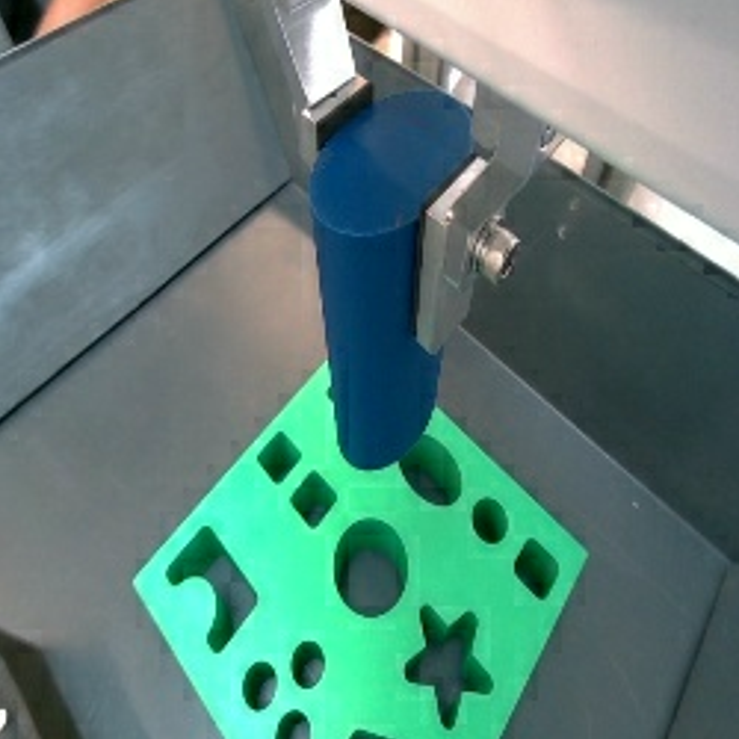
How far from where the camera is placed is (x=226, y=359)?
0.463m

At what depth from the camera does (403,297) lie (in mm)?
125

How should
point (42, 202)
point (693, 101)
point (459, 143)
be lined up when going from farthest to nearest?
point (42, 202), point (459, 143), point (693, 101)

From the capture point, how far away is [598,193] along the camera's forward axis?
1.126 feet

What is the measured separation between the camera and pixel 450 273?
0.374 ft

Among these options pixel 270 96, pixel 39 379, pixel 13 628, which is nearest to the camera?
pixel 13 628

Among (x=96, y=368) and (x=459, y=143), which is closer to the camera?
(x=459, y=143)

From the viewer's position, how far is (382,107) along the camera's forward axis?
133 millimetres

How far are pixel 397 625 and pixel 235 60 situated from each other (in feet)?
1.516

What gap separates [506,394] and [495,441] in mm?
43

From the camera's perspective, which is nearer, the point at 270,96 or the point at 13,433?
the point at 13,433

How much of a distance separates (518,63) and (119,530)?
41.4 cm

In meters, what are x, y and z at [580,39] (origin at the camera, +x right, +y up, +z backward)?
(0.031, 0.036, -0.066)

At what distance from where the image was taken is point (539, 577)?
1.150ft

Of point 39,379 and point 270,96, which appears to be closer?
point 39,379

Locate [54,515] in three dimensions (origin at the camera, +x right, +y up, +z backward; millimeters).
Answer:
(-271, -95, -390)

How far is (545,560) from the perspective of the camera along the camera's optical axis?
1.108 ft

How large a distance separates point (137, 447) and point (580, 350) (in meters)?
0.403

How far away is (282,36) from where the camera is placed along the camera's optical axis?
0.115 metres

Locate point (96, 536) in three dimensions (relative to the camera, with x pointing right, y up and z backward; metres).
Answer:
(-0.230, -0.106, -0.382)

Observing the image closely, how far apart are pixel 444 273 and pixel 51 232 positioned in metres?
0.446

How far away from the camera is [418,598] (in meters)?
0.316

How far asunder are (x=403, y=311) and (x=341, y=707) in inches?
9.23
